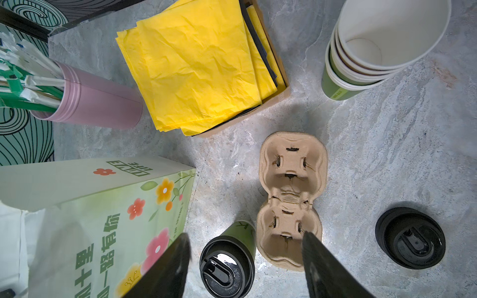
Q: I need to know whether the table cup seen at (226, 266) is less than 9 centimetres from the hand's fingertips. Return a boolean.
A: False
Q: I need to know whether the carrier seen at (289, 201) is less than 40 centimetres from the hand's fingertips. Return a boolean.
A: True
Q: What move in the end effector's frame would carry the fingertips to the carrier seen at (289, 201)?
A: Right: 7.5 centimetres / down: 11.2 centimetres / forward: 14.7 centimetres
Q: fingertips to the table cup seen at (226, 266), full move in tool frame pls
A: Left: 2.5 centimetres / down: 16.8 centimetres / forward: 8.4 centimetres
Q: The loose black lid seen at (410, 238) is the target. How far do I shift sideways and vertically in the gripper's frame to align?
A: Right: 26.4 centimetres / down: 15.5 centimetres
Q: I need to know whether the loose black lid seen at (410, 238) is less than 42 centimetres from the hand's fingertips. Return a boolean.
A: True
